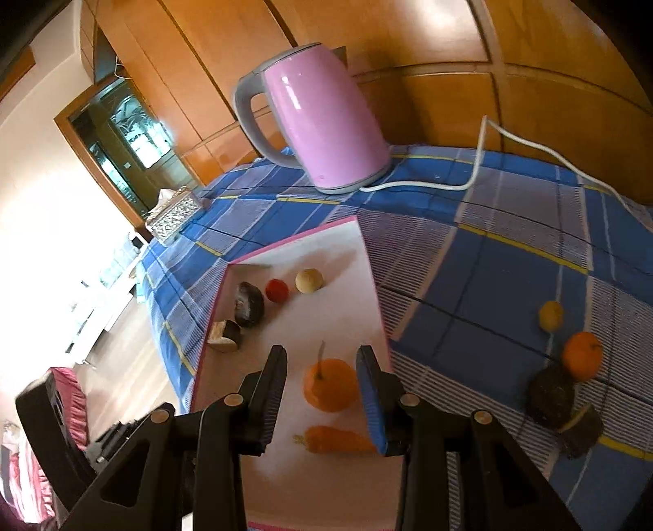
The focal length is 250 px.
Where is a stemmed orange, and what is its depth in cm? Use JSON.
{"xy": [328, 384], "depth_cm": 16.1}
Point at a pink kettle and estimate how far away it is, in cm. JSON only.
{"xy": [322, 119], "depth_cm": 29.2}
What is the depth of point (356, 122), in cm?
30.0
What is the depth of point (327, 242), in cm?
30.0
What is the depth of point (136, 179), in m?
3.022
